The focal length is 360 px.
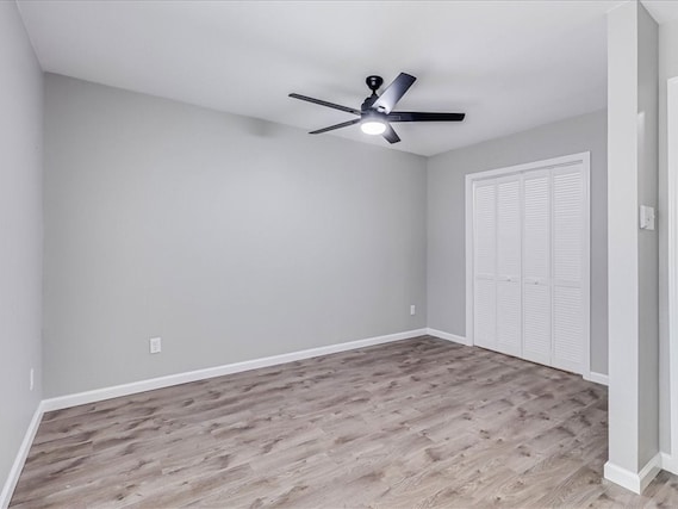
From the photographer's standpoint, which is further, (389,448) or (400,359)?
(400,359)

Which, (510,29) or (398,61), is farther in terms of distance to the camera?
(398,61)

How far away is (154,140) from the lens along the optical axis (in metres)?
3.20

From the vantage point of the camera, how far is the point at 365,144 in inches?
176

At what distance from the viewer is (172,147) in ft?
10.8

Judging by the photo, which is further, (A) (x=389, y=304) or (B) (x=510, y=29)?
(A) (x=389, y=304)

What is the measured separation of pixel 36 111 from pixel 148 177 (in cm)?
81

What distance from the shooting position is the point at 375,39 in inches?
89.1

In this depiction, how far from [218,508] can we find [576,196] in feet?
12.6

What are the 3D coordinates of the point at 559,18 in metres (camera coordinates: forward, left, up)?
(2.00, -1.26, 1.34)

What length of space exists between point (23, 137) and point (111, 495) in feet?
6.72

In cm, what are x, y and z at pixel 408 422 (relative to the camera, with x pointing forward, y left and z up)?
(253, -49, -119)

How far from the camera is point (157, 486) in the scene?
6.28ft

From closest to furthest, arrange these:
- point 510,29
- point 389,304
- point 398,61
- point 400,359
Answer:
point 510,29
point 398,61
point 400,359
point 389,304

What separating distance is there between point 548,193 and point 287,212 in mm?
2781

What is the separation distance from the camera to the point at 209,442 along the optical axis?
2.33 metres

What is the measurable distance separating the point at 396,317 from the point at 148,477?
331 centimetres

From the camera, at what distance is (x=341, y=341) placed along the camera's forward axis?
4.30m

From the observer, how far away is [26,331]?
2.28 meters

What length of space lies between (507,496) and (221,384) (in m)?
2.44

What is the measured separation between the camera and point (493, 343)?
4.25 metres

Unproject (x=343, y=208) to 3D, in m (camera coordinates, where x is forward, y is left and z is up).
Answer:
(4.31, -0.07, 0.55)

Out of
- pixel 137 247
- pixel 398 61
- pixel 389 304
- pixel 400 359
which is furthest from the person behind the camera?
pixel 389 304
